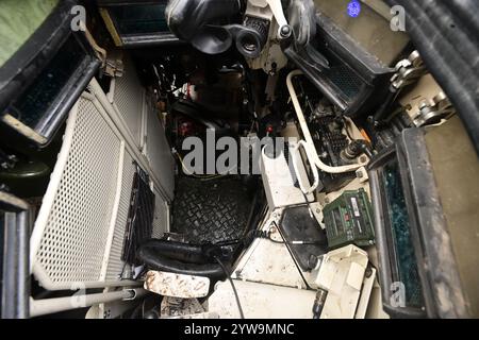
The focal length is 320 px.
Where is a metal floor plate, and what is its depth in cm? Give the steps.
Location: (210, 209)
Edge pixels: (172, 211), (249, 207)
Size in the image = sqrt((249 - 172)**2 + (211 - 207)**2) = 77 px
True size ~ 44.9 cm
Depth = focal length * true size / size in the image = 320 * 44.9 / 77 = 186.6 cm
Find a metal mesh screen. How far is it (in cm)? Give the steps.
Location: (81, 201)
Edge pixels: (66, 282), (94, 105)
Size in the image = sqrt((94 - 66)**2 + (282 - 105)**2) = 179 px
True size ~ 49.2 cm
Depth = focal length * true size / size in the image = 320 * 49.2 / 179 = 88.0 cm
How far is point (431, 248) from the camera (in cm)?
58.9
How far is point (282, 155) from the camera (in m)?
1.372
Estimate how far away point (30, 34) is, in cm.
76.1
